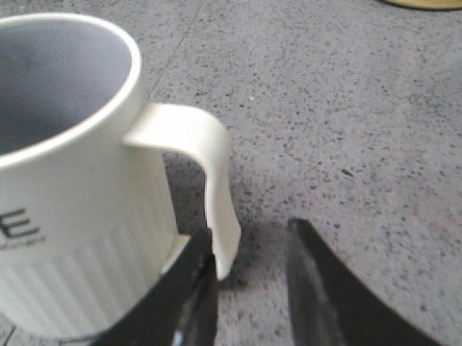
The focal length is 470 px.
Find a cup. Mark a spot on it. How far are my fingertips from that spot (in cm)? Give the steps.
Where the fingertips would meet: pixel (255, 260), depth ≈ 11.7 cm
Cup: pixel (60, 223), depth ≈ 12.0 cm
Forward = object depth - fingertip depth = 12.0 - 11.7 = 0.3 cm
Right of the fingertips ≈ -5.0 cm
Down from the fingertips ≈ -0.9 cm
Distance = √(forward² + right² + down²) = √(0.3² + (-5.0)² + (-0.9)²) = 5.1 cm
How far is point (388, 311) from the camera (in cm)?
7.4
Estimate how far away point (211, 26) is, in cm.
34.4
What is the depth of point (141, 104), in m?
0.13
